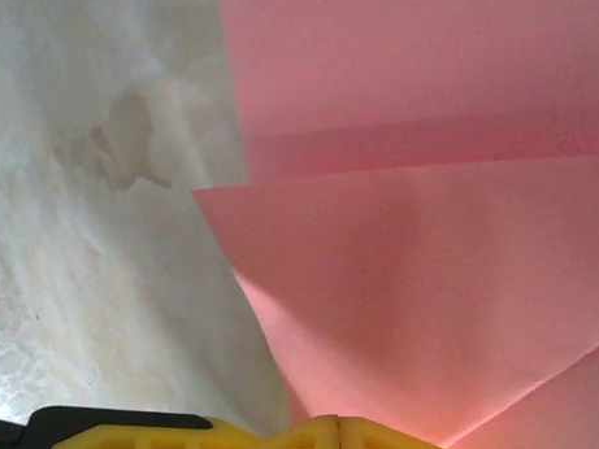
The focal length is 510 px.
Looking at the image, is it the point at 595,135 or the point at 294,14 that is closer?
the point at 595,135

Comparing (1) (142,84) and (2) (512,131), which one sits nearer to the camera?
(2) (512,131)

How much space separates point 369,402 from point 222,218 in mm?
46

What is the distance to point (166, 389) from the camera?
6.76 inches

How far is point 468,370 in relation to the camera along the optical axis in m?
0.082

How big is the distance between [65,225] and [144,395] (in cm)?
7.2

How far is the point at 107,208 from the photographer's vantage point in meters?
0.172

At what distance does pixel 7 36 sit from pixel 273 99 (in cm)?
15.0

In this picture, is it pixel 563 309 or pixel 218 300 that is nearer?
pixel 563 309

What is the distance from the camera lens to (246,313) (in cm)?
12.7

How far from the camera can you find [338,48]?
8.8cm

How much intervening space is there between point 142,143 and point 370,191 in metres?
0.081

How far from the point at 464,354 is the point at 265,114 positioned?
60mm

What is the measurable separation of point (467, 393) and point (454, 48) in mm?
55

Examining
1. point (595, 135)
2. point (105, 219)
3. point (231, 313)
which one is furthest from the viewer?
point (105, 219)

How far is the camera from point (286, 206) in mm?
93

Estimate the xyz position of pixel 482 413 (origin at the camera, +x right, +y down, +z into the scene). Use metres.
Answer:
(0.031, 0.032, 0.082)

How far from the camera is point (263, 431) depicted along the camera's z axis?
5.27 inches

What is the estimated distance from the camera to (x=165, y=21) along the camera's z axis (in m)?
0.124

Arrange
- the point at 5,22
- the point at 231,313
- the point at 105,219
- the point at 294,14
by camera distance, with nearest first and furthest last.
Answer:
the point at 294,14 → the point at 231,313 → the point at 105,219 → the point at 5,22

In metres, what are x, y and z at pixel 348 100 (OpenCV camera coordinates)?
(0.009, -0.021, 0.089)

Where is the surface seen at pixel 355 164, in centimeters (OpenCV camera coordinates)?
(1.0, -1.1, 9.1)

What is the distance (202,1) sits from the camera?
11.2cm
